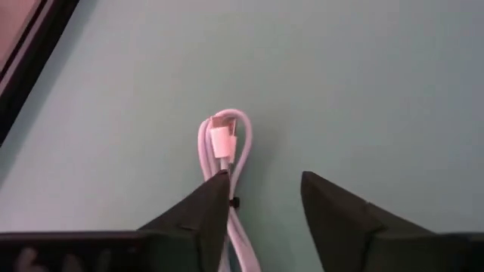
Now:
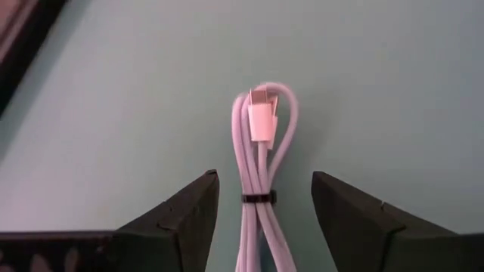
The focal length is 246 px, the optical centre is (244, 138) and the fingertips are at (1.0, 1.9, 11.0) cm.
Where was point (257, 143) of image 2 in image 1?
[219, 159]
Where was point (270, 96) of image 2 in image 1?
[229, 120]
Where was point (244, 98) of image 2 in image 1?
[208, 123]
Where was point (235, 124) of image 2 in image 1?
[201, 143]
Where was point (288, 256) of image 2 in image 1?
[252, 255]
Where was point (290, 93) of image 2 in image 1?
[244, 117]
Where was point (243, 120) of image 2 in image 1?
[207, 140]
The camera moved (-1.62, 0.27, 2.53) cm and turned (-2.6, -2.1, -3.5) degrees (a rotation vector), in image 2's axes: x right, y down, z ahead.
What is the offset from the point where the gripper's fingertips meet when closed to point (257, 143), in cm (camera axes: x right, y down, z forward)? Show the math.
In image 1: (219, 159)
Lens distortion: small
Corrected for the turn = (219, 159) rotated by (2.6, 2.1, 3.5) degrees = (227, 146)
Parallax in x = 227 - 257 = -30 px
Pixels from centre = 227 - 244 = -17 px
Depth = (focal length * move right - pixels from centre * move ahead) / parallax = (246 * (-1.62) - (-17) * 2.53) / (-30) = (-398.52 - (-43.01)) / (-30) = -355.51 / (-30) = 11.9 cm
Right of the camera = (x - centre x) * depth / focal length = (257 - 244) * 11.9 / 246 = 0.6 cm
Down from the camera = (y - centre y) * depth / focal length = (143 - 138) * 11.9 / 246 = 0.2 cm
From the fingertips = (right, down, depth) - fingertips = (0.6, 0.2, 11.9) - (1.0, 1.9, 11.0) = (-0.4, -1.7, 0.9) cm
Would the fingertips close on that exact spot? maybe
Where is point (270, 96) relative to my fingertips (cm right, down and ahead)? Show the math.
In image 1: (229, 120)
Lens distortion: small
Corrected for the turn = (229, 120) rotated by (2.6, 2.1, 3.5) degrees = (239, 108)
Parallax in x = 239 - 270 = -31 px
Pixels from centre = 239 - 244 = -5 px
Depth = (focal length * move right - pixels from centre * move ahead) / parallax = (246 * (-1.62) - (-5) * 2.53) / (-31) = (-398.52 - (-12.65)) / (-31) = -385.87 / (-31) = 12.4 cm
Right of the camera = (x - centre x) * depth / focal length = (270 - 244) * 12.4 / 246 = 1.3 cm
Down from the camera = (y - centre y) * depth / focal length = (96 - 138) * 12.4 / 246 = -2.1 cm
From the fingertips = (right, down, depth) - fingertips = (1.3, -2.1, 12.4) - (1.0, 1.9, 11.0) = (0.3, -4.0, 1.4) cm
Would the fingertips close on that exact spot? no
